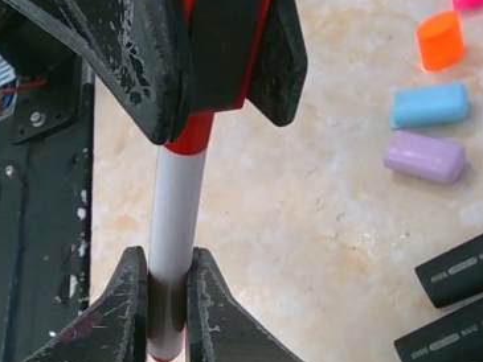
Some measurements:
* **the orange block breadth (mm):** 26
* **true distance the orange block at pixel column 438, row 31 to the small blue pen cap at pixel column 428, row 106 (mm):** 48
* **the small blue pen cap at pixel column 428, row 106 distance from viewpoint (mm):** 331
